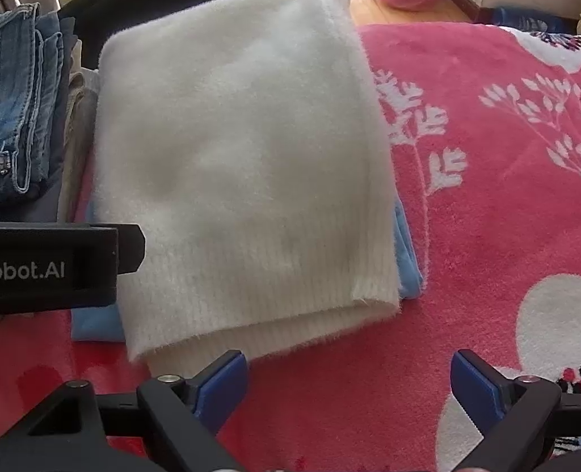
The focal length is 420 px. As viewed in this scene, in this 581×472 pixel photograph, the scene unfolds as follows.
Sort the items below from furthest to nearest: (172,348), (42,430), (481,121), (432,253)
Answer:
(481,121) > (432,253) > (172,348) > (42,430)

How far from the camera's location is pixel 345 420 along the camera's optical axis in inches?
9.20

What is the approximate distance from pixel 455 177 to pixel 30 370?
13.86 inches

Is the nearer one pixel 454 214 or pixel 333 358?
pixel 333 358

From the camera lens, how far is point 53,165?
0.265m

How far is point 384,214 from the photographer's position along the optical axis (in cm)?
24.0

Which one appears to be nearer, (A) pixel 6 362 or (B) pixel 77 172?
(A) pixel 6 362

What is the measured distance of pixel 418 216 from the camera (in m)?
0.300

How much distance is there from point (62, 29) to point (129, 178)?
0.554 ft

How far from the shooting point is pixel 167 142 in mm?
271

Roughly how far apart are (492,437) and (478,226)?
0.255 meters

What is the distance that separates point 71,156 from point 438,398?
31.9 centimetres

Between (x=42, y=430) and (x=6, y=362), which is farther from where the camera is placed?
(x=6, y=362)

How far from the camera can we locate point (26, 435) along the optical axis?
0.064 m

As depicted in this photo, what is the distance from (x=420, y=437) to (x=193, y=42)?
0.323 meters

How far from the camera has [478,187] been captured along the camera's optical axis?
1.012 feet

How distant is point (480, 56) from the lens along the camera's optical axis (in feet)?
1.325

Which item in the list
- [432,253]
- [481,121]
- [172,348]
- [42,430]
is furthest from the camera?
[481,121]

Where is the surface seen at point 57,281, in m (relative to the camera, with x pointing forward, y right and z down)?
(0.096, -0.059, 0.010)

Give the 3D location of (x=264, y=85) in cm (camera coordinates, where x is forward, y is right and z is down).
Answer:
(27.5, -1.9, -10.1)

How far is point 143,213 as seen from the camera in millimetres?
257

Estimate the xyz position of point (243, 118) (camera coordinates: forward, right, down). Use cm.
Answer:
(26.8, -3.1, -7.6)

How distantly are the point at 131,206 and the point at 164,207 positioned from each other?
0.077 ft
